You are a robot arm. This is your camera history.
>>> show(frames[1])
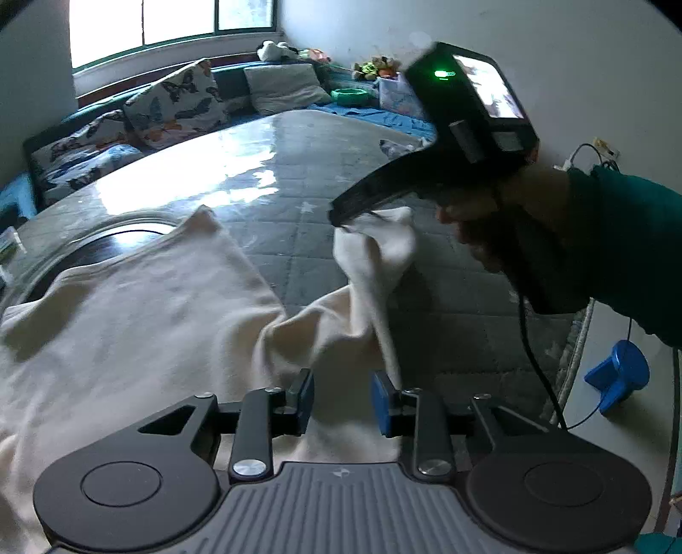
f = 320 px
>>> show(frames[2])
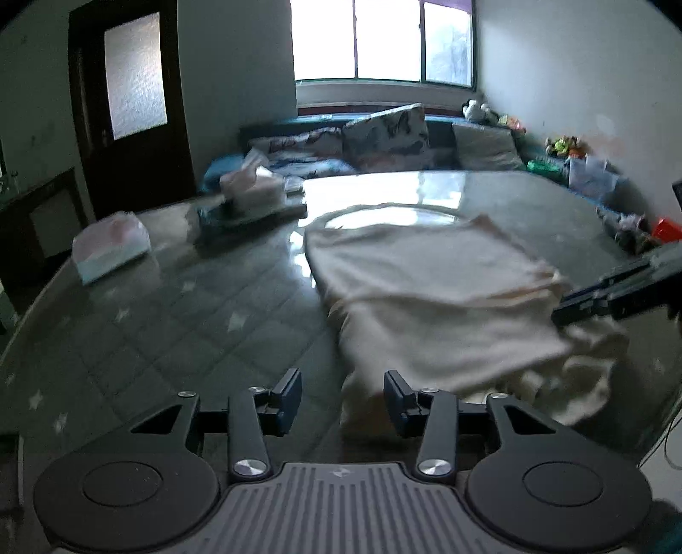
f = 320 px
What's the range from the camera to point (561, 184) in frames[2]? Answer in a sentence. It's 184.2 cm away.
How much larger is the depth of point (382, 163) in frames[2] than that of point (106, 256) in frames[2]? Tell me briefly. Around 157.1 cm, I think.
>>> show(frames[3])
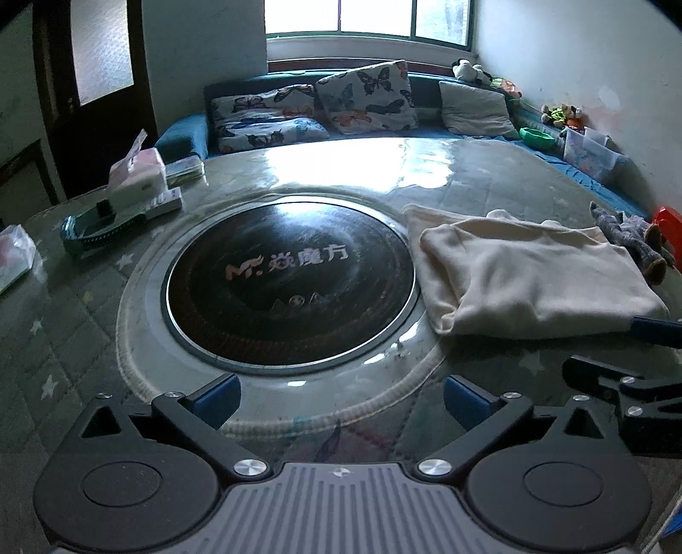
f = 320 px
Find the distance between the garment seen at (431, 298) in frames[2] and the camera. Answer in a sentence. It's roughly 26.0 cm from the lens.
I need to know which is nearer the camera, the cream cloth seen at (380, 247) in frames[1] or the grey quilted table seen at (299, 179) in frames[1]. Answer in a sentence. It looks like the cream cloth is nearer.
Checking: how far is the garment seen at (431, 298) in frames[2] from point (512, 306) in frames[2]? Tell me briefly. Around 8.3 cm, point to point.
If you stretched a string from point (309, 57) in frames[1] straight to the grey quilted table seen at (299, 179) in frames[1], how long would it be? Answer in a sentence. I get 248.0 cm.
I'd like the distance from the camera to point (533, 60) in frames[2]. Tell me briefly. About 178.6 cm.
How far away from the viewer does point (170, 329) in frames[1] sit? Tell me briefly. Maybe 21.0 cm.
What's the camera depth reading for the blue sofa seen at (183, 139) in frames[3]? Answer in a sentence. That's 108.1 cm.
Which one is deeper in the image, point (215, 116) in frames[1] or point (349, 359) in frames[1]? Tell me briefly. Probably point (215, 116) in frames[1].
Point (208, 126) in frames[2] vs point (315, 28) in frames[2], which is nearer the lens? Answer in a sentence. Point (208, 126) in frames[2] is closest.
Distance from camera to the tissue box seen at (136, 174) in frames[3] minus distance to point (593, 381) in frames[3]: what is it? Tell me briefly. Roughly 21.3 cm.
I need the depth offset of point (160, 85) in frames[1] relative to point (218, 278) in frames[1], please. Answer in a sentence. Point (160, 85) in frames[1] is farther by 105.9 cm.
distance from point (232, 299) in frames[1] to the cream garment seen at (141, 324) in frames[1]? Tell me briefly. About 8.0 cm apart.
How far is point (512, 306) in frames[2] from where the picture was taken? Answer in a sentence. The camera is 26.2 cm from point (512, 306) in frames[2].
